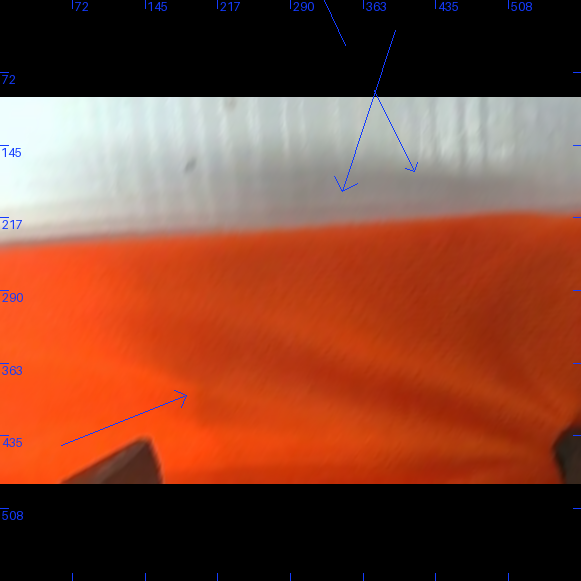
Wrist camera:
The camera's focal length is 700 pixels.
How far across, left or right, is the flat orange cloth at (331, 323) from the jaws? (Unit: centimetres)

0.6cm left

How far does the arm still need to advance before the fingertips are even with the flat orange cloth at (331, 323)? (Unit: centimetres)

2.0cm

